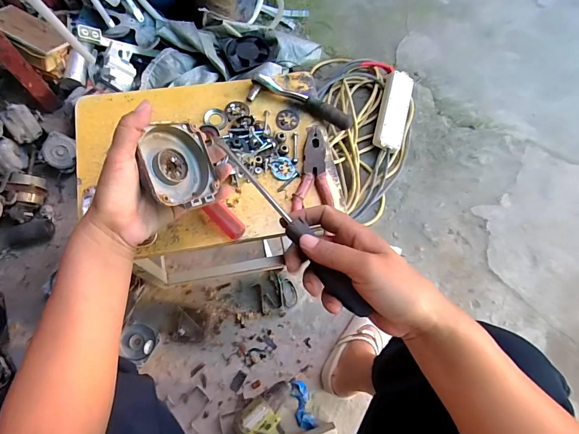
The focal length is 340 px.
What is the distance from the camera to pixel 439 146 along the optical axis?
3.323 feet

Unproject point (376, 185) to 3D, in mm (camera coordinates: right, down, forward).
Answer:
(227, -85, 946)

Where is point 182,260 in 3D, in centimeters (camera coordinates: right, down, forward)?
(-26.7, 10.9, 83.0)

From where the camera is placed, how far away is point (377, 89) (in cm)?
100.2

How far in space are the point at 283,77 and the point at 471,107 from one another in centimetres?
82.5

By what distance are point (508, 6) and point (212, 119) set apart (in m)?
1.240

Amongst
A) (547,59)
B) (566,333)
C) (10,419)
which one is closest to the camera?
(10,419)

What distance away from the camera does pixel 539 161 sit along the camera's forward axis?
103.3 centimetres

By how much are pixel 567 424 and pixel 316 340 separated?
1.868 ft

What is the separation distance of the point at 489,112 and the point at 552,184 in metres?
0.267

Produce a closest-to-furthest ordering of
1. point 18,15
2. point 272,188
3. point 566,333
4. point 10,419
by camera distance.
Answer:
point 10,419 → point 272,188 → point 18,15 → point 566,333

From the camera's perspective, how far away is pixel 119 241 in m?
0.304

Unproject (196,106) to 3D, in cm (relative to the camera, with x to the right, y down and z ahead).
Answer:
(-12.9, -15.3, 46.5)

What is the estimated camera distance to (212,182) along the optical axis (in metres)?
0.365

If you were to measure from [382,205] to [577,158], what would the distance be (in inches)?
25.12

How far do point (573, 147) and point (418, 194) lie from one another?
1.730 ft

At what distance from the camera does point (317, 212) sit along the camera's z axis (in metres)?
0.323

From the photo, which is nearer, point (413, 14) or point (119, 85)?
point (119, 85)

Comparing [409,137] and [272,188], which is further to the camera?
[409,137]

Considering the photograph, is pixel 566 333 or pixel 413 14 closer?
pixel 566 333

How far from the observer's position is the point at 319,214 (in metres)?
0.322

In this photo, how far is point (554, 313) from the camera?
0.909 meters

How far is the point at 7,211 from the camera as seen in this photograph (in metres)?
0.731
